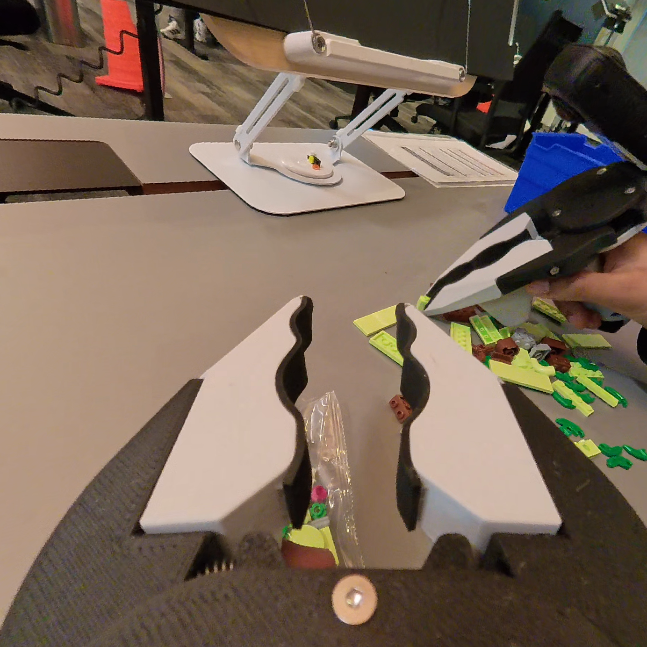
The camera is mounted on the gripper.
Pick the farther one: the point at 340,183 or the point at 155,198. Answer: the point at 340,183
Pick the farther one: the point at 144,526 or the point at 8,87. Answer: the point at 8,87
Pick the farther one: the point at 48,462 or the point at 362,328. Answer: the point at 362,328
What is the distance between the camera and the point at 426,108? Answer: about 225.3 cm
Using depth, how far is the point at 48,462 from the point at 155,198? Answer: about 24.8 cm
